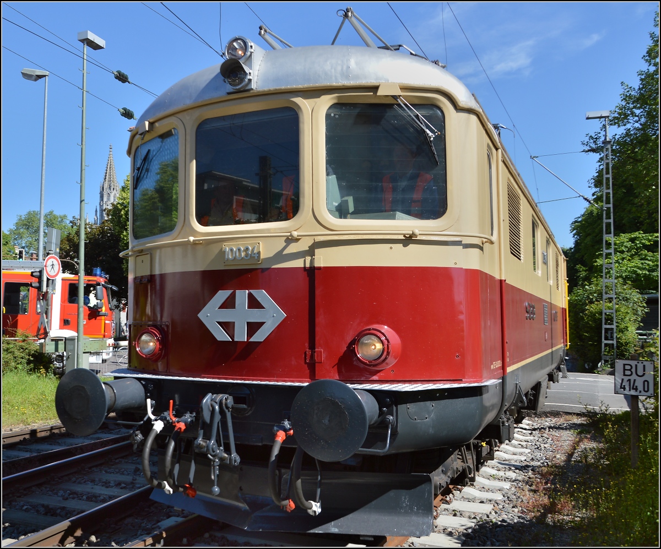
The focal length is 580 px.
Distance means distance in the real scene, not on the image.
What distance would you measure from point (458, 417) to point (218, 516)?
1.76m

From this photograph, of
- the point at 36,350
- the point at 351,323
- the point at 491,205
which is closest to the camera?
the point at 351,323

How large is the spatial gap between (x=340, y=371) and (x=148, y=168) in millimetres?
2392

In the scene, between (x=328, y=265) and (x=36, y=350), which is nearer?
(x=328, y=265)

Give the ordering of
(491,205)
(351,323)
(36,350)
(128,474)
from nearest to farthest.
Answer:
(351,323) < (491,205) < (128,474) < (36,350)

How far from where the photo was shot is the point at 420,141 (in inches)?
153

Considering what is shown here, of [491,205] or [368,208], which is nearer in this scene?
[368,208]

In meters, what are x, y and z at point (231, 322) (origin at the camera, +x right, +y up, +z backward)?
(-0.68, -0.33, -3.95)

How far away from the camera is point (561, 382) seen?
17.5 metres

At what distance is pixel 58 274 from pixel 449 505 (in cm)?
911

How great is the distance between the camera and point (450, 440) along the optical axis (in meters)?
3.74

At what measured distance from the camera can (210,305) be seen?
4.04 m

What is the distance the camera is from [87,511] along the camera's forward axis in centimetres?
466

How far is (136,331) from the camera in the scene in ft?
15.1

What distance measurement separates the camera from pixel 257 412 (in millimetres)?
3787

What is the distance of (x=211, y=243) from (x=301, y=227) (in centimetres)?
70

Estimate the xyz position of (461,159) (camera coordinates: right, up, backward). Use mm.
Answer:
(889, 776, -3930)

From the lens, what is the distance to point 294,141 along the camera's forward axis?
3941 mm

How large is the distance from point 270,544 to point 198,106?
3.25 metres

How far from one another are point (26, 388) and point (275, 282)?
29.0 ft

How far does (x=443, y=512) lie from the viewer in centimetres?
510

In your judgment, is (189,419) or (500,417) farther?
(500,417)

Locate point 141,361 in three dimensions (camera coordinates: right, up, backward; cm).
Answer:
(-145, -67, -448)
